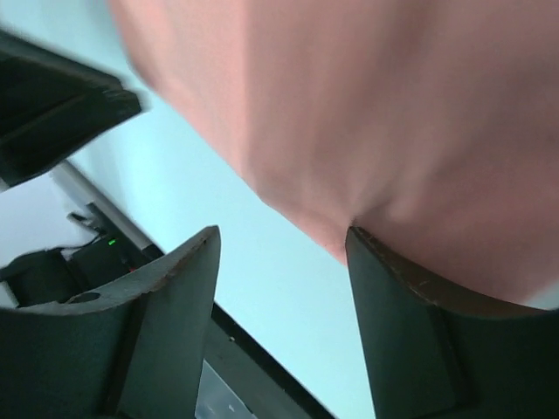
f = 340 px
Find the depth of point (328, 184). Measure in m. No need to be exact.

Depth: 0.14 m.

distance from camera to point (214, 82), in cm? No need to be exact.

Around 16 cm.

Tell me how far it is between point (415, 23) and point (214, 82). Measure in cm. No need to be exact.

It's about 10 cm.

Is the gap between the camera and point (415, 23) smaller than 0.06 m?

No.

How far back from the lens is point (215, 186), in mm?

It's roughly 231 mm from the lens.

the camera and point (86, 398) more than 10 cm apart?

No.

